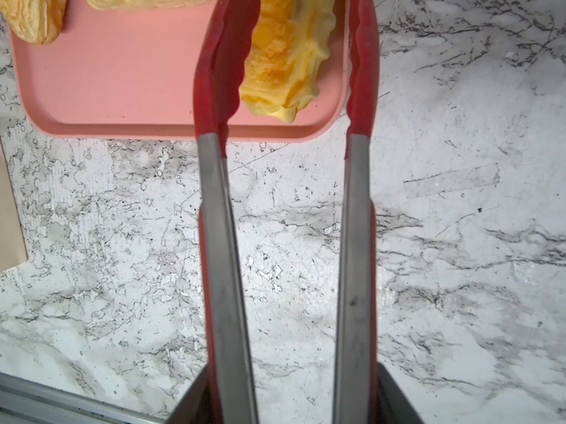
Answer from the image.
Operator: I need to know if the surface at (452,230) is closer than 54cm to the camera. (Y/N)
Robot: Y.
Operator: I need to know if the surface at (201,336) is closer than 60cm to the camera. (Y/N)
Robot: Y.
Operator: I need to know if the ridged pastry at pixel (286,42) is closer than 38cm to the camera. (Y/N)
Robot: Y.
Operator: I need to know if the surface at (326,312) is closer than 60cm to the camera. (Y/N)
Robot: Y.
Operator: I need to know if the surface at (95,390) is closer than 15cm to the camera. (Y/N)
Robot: N.
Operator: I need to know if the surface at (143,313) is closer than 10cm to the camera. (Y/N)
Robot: N.
